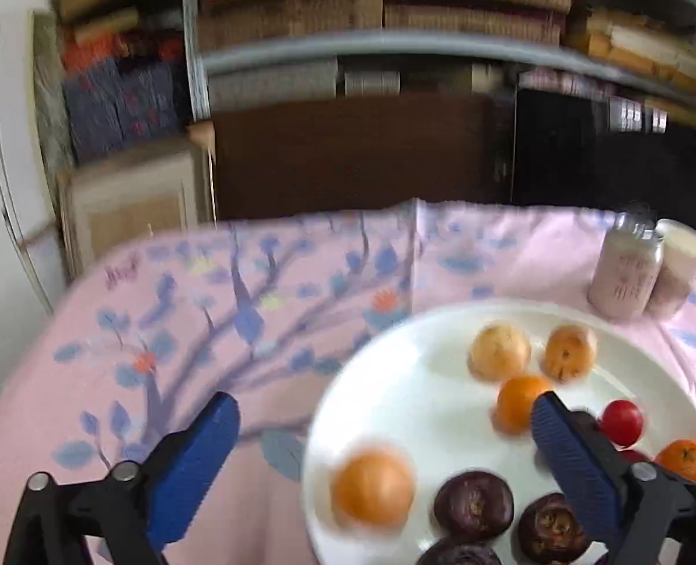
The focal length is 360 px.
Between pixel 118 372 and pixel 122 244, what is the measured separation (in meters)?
0.948

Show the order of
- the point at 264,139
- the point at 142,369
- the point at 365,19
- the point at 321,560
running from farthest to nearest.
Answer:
the point at 264,139 > the point at 365,19 > the point at 142,369 > the point at 321,560

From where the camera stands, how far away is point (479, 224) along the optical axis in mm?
447

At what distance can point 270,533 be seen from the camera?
0.521ft

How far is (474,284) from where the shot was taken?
0.340 metres

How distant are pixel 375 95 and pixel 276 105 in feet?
0.921

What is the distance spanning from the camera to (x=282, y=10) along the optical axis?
2.521 feet

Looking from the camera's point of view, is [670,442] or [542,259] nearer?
[670,442]

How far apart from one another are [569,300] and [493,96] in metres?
0.821

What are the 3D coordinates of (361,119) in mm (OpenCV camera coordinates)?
(29, -458, 934)

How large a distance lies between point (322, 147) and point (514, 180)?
0.553 metres

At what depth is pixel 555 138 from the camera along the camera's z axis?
2.725ft

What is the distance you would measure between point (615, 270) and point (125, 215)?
4.037 ft

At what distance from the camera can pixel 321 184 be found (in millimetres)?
1017

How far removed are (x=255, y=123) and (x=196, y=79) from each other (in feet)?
0.837

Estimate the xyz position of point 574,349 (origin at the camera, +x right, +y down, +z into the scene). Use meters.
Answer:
(0.156, 0.046, 0.209)

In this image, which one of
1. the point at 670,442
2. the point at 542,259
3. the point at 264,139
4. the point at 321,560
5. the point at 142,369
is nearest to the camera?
the point at 321,560

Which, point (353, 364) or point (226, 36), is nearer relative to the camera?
point (353, 364)

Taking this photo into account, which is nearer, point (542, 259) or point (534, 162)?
point (542, 259)

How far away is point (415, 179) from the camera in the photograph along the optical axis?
100.0 centimetres

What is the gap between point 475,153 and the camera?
0.955 m

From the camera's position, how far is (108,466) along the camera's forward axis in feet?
0.625

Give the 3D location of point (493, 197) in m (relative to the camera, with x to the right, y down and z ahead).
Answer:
(0.436, -0.262, 1.009)
